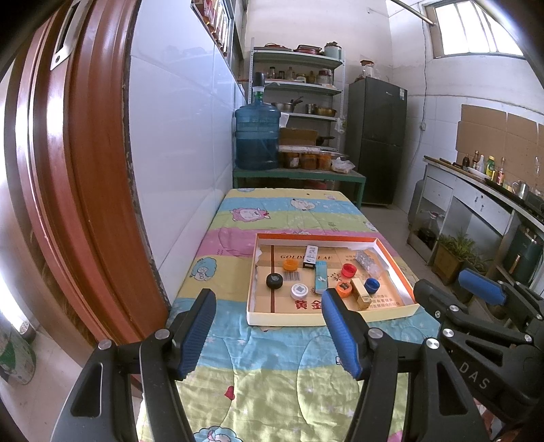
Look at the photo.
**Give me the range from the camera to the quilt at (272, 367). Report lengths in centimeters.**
That's 23.5 centimeters.

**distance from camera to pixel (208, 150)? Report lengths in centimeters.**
Roughly 54.9 centimeters from the viewpoint.

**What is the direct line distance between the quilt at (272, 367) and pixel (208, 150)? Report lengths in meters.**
Best guess: 0.554 meters.

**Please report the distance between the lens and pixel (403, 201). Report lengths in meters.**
It's roughly 2.115 meters from the lens.

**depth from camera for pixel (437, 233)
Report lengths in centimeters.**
The depth is 123.2 centimeters.

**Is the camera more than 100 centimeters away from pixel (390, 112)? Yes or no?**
yes

